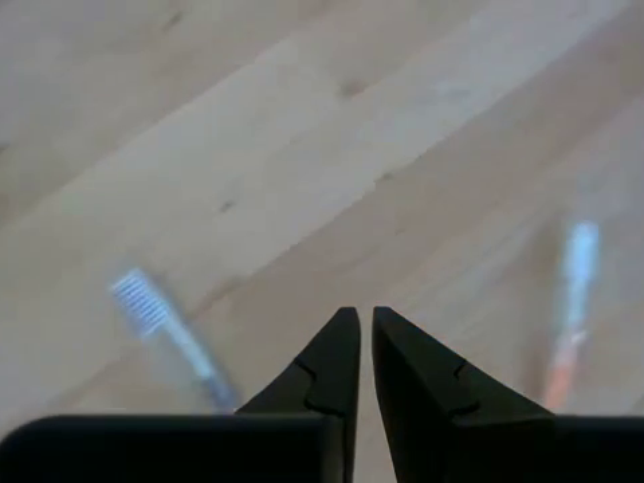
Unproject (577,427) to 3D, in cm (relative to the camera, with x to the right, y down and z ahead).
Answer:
(2.1, 1.5, 3.5)

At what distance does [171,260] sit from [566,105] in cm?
23.5

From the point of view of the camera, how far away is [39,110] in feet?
0.711

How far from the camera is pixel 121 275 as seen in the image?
0.219 metres

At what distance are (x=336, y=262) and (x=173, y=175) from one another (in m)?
0.095

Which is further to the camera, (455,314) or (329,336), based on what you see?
(455,314)

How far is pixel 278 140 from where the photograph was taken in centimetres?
22.9

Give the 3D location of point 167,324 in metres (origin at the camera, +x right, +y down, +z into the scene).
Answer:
(-0.079, 0.042, 0.220)

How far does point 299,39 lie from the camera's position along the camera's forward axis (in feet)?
0.760

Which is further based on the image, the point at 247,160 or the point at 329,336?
the point at 247,160

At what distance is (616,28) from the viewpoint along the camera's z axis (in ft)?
0.824

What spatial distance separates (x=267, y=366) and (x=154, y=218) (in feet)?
0.314

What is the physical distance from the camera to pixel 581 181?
0.246 m

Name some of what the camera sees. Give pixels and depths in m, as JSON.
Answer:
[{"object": "white-headed toothbrush", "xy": [148, 302], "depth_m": 0.220}]

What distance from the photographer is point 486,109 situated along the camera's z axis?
0.241 m

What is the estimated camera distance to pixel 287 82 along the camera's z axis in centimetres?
23.0

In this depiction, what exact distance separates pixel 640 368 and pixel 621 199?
0.098m

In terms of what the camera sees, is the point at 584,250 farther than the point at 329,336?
Yes
